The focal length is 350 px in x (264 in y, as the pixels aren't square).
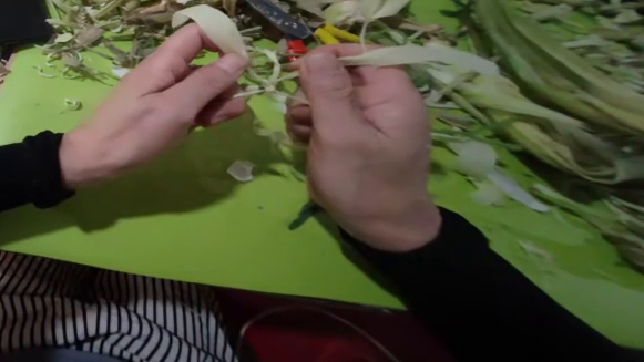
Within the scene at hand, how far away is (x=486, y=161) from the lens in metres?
0.386

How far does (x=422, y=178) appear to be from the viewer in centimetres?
23.2

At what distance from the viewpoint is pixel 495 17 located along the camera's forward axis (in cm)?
44.9

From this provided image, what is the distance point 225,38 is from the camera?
0.602ft

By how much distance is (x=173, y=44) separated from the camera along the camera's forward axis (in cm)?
17.2

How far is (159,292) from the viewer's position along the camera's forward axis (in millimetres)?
522

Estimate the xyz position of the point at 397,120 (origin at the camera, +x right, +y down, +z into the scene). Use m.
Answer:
(0.036, -0.038, 0.218)

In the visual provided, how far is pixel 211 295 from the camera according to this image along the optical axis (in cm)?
61.4

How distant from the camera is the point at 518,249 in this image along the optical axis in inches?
15.22

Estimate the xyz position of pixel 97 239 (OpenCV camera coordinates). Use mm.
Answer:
(-125, 63, 226)

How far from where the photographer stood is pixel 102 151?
161 millimetres

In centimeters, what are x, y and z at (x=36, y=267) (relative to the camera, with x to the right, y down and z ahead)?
(-32.7, 18.1, 42.8)
